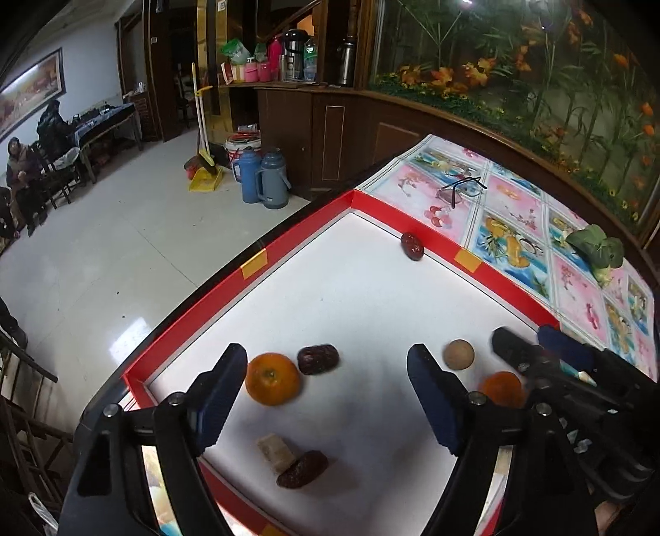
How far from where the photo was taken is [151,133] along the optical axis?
244.9 cm

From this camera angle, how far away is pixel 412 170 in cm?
35.9

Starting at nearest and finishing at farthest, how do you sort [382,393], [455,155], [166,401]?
[166,401] < [382,393] < [455,155]

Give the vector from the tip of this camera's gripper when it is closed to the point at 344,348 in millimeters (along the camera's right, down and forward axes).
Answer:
(12, 13, 41)

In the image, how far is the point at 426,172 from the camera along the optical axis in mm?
368

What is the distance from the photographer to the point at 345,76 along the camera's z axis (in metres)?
1.098

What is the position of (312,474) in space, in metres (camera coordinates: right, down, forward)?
(-0.008, 0.108, 0.109)

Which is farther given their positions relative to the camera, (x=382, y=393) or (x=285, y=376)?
(x=382, y=393)

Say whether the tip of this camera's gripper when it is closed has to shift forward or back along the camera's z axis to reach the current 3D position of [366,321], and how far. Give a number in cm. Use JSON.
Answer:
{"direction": "forward", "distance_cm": 5.5}

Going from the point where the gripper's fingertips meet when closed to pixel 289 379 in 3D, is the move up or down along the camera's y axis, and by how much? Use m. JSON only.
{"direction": "down", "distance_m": 0.021}

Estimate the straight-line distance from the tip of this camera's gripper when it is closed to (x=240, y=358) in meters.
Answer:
0.046

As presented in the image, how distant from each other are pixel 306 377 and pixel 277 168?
1.395 m

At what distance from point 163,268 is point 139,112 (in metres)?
2.886

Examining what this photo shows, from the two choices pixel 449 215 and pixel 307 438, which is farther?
pixel 449 215

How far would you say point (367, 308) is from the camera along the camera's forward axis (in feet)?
0.635

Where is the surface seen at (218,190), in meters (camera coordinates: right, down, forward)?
(-0.804, -0.653, 1.682)

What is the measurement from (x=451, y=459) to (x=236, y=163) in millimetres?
1746

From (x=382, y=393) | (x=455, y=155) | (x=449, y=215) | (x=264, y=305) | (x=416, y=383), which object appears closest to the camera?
(x=416, y=383)

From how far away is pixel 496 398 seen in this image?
128 mm

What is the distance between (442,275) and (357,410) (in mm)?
148

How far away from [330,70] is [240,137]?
783mm

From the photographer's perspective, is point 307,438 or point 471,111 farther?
point 471,111

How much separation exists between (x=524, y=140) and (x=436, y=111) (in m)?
0.462

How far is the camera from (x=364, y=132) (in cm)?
120.9

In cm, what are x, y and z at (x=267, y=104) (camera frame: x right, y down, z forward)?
(-35.1, -103.4, 122.1)

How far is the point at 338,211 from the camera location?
24.8 centimetres

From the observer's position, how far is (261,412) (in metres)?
0.138
